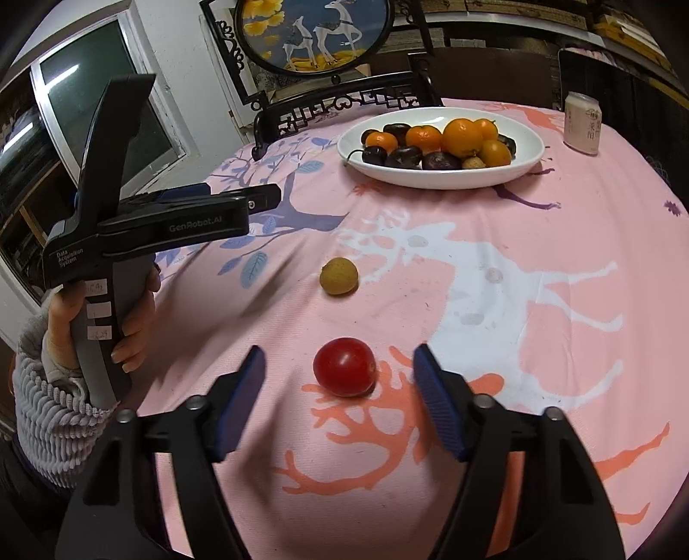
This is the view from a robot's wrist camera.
Query: Tell me if the red tomato is wider than 1cm. Reply YES or NO.
Result: YES
Query: how far between the red tomato at (345, 364) and the black carved stand at (400, 90)
(Unit: cm) Digits only.
Result: 52.7
Query: Which is the more faraway one, the black carved stand at (400, 90) or the plate at (529, 144)?
Result: black carved stand
Query: What's the depth of the red tomato in this frame (cm)? Digits only.
Result: 12.1
